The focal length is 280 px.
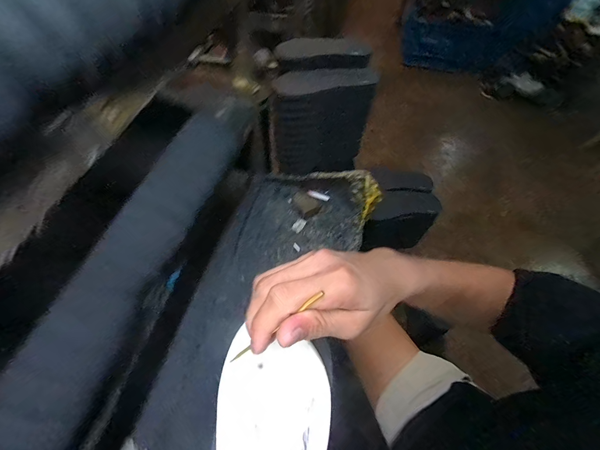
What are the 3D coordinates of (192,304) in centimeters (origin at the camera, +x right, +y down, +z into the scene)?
(-20.4, 15.1, 53.0)

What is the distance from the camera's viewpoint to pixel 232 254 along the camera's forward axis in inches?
23.95

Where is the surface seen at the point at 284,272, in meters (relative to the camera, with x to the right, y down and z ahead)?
(-0.012, 0.036, 0.210)

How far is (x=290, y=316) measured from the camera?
0.181m

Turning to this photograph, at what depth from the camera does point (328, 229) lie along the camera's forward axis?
0.641 metres

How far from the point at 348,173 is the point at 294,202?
0.146 meters

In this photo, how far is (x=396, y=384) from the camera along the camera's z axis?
0.536 meters

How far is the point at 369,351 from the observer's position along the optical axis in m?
0.565

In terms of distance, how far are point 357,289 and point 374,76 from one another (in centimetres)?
65.2

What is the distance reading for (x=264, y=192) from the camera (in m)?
0.686

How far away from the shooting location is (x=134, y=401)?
1.429ft

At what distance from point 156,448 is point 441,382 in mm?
484

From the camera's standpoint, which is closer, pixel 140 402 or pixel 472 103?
pixel 140 402

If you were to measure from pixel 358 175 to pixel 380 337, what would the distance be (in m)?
0.346

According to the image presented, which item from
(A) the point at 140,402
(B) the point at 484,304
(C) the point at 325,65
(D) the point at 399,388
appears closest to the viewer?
(B) the point at 484,304

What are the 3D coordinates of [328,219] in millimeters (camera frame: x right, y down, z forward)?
(67, -14, 656)

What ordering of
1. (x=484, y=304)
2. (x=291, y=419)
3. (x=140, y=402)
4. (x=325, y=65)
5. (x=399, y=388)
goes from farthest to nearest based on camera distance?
(x=325, y=65)
(x=399, y=388)
(x=140, y=402)
(x=484, y=304)
(x=291, y=419)

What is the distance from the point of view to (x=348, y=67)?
68.5 centimetres

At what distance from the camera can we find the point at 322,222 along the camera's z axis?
2.128 ft

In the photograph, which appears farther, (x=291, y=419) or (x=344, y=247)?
(x=344, y=247)

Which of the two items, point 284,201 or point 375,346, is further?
point 284,201

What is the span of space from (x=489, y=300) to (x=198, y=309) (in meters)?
0.468

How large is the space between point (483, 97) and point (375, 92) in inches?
9.49
